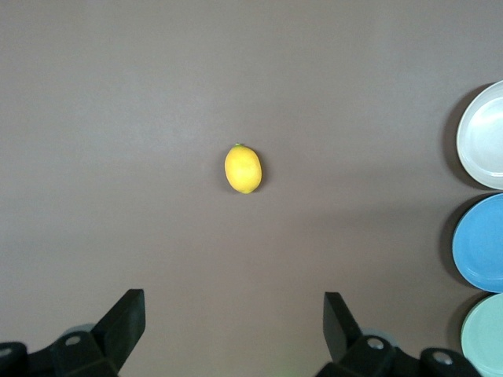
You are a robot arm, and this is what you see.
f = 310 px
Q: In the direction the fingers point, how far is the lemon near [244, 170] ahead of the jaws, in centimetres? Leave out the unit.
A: 36.6
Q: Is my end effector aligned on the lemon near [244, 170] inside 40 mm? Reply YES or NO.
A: NO
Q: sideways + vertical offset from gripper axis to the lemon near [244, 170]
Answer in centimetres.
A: left 0.7 / up 6.7
